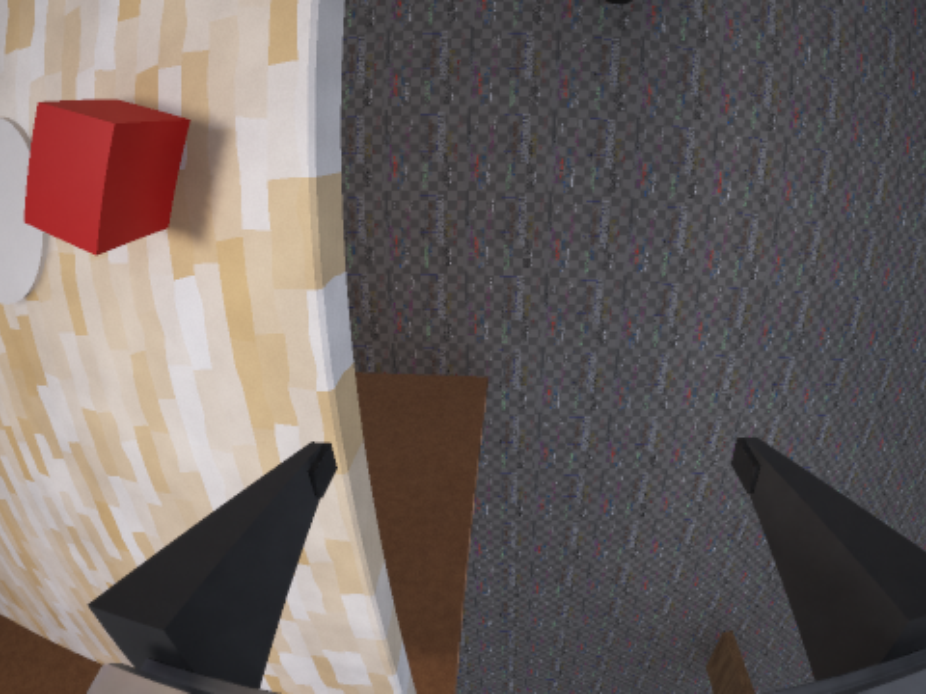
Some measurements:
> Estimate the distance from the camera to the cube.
4 in
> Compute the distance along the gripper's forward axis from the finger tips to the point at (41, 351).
2 in
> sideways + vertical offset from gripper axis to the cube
left 5 in and up 3 in
